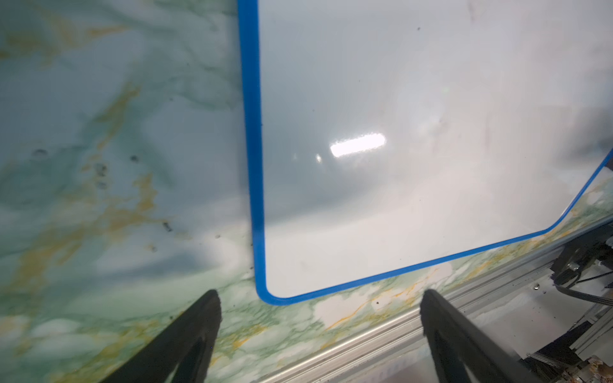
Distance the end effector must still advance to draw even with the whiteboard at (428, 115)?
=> Approximately 48 mm
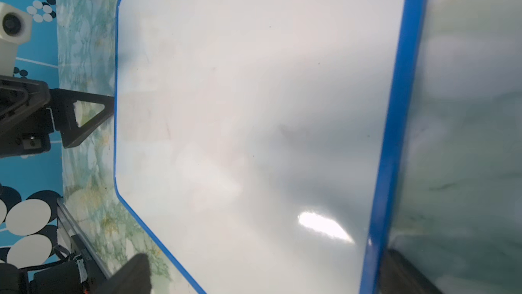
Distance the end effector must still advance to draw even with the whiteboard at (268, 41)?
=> Approximately 71 mm
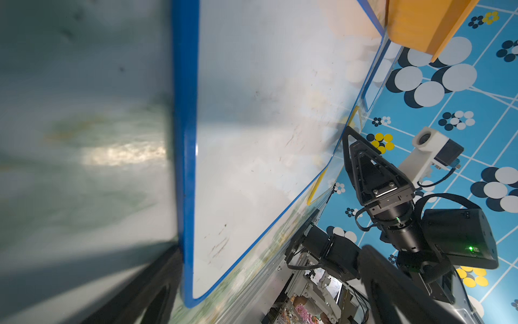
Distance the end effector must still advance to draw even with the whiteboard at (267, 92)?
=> Approximately 40 mm
